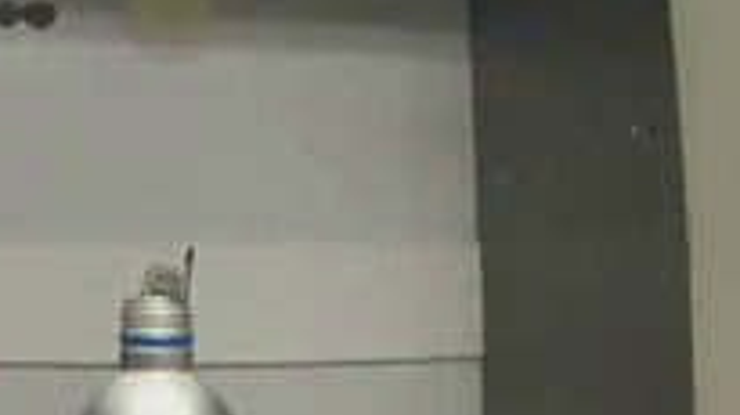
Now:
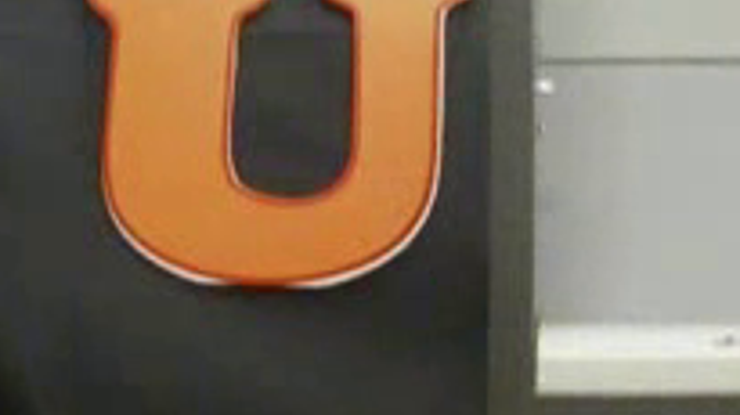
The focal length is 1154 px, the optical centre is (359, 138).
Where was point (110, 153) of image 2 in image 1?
out of view
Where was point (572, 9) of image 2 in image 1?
out of view
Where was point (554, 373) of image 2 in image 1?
out of view
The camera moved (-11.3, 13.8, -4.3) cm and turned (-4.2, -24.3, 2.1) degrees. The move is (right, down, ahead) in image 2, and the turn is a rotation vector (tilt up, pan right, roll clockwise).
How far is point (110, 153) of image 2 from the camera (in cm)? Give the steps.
Match in image 1: out of view, so can't triangulate
Estimated depth ~ 86.6 cm
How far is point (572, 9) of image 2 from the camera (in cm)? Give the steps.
Match in image 1: out of view, so can't triangulate
Estimated depth ~ 64.6 cm
